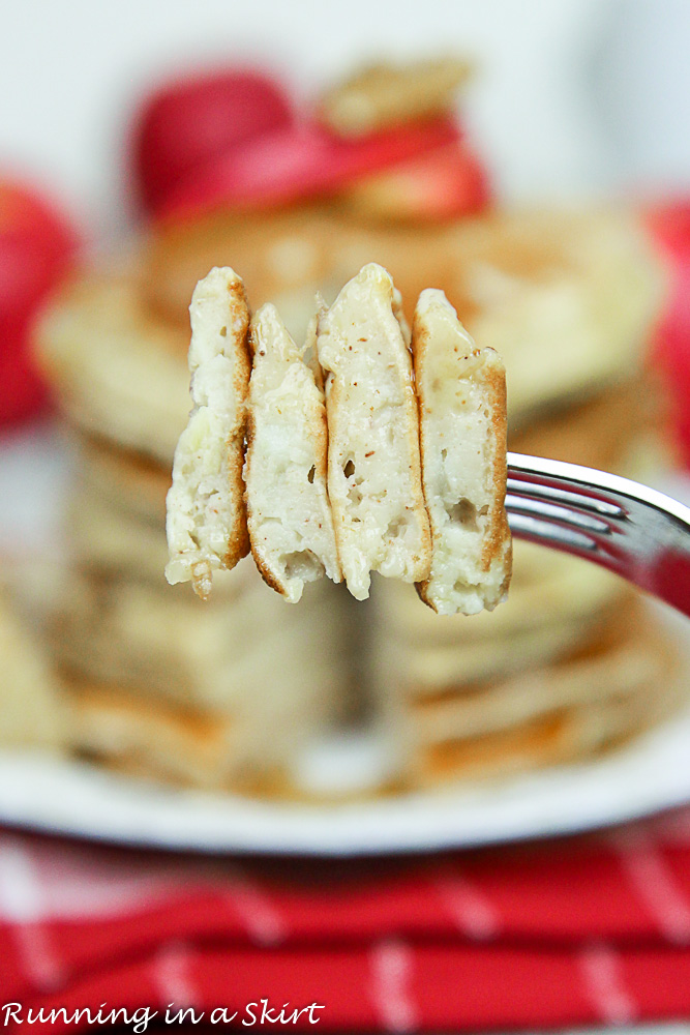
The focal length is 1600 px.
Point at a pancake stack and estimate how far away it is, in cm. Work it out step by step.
Pixel: (124, 600)
Edges: (70, 290), (236, 787)
Apparent size = sqrt((236 - 70)^2 + (787 - 290)^2) = 524 px
Actual size: about 9.9 cm
Depth = focal length * actual size / apparent size = 1600 * 9.9 / 524 = 30.2 cm
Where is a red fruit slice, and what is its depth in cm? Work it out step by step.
Pixel: (300, 165)
Edges: (163, 206), (457, 129)
Apparent size = sqrt((457 - 163)^2 + (206 - 129)^2) = 304 px
Actual size: about 6.1 cm
Depth = focal length * actual size / apparent size = 1600 * 6.1 / 304 = 32.1 cm
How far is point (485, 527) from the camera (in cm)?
19.1
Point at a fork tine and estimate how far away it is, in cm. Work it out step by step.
Pixel: (558, 513)
Edges: (506, 499), (615, 530)
Apparent size = sqrt((615 - 506)^2 + (530 - 499)^2) = 113 px
Actual size: about 1.4 cm
Depth = focal length * actual size / apparent size = 1600 * 1.4 / 113 = 19.8 cm
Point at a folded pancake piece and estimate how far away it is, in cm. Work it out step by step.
Pixel: (372, 437)
Edges: (360, 272), (366, 595)
Apparent size = sqrt((366 - 360)^2 + (595 - 272)^2) = 323 px
Actual size: about 3.8 cm
Depth = focal length * actual size / apparent size = 1600 * 3.8 / 323 = 18.8 cm
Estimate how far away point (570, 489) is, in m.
0.193
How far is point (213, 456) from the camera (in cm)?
19.0
